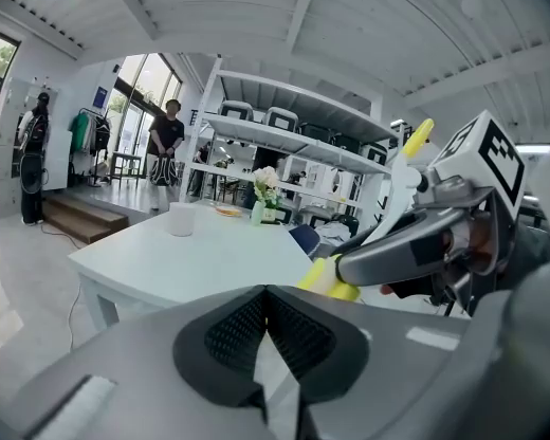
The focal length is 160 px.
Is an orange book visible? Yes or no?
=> No.
Camera distance of point (x=198, y=94)?
=> ~6.0 m.
Camera distance of point (x=335, y=232)?
=> ~1.5 m.
